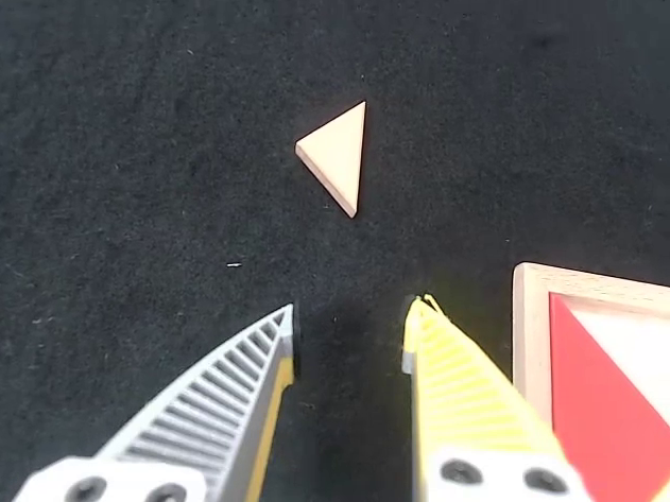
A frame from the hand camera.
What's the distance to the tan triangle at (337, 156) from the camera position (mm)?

around 185 millimetres

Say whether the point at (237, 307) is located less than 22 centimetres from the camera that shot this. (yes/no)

yes

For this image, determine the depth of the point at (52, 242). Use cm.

around 16.3 centimetres

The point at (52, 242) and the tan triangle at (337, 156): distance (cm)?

around 10.5 centimetres

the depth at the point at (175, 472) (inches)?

around 2.9 inches

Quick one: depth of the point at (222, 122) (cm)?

around 18.7 centimetres

